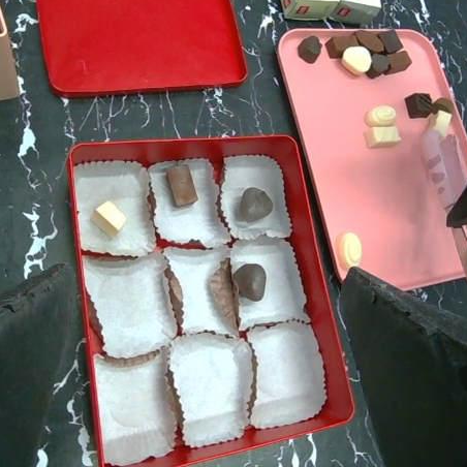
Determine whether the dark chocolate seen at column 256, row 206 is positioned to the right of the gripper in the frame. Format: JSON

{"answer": true}

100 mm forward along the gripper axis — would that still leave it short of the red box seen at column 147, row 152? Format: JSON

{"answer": true}

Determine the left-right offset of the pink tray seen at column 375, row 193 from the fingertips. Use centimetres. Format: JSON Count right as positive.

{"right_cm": 17.8}

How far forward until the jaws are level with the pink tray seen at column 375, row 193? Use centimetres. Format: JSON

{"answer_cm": 25.3}

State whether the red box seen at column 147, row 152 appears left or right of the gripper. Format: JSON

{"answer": "left"}

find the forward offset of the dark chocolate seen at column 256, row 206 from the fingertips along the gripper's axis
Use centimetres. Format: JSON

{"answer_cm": 19.5}

